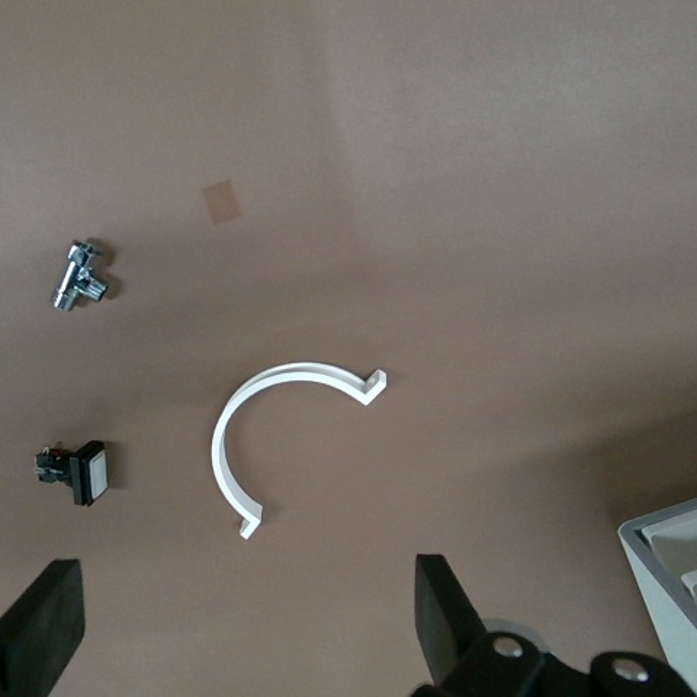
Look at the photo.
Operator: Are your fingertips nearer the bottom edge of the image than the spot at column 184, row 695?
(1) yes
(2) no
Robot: 2
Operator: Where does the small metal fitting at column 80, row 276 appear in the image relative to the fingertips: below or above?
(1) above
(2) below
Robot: 1
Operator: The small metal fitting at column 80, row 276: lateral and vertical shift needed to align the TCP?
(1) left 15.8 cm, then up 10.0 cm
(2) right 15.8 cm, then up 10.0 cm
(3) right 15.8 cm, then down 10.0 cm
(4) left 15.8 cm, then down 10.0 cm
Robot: 1
